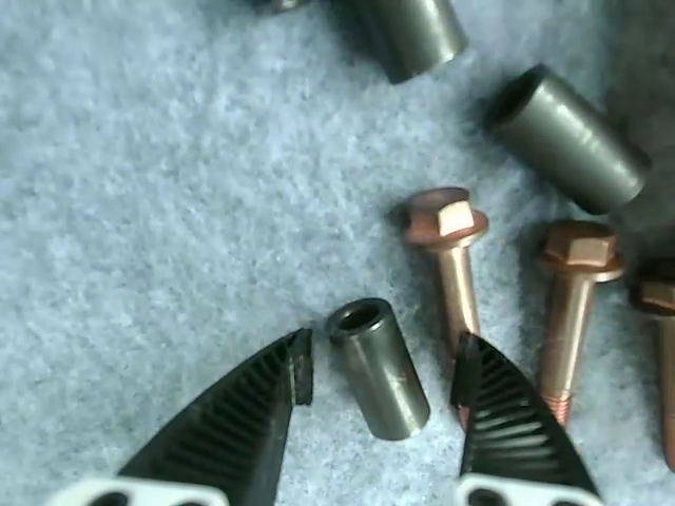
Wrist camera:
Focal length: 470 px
the sleeve near column 378, row 370 real width	1.6 cm.
object length the sleeve near column 378, row 370	3.6 cm.
the sleeve near column 378, row 370 camera depth	11.2 cm.
viewer distance to the bolt near column 451, row 254	11.0 cm.
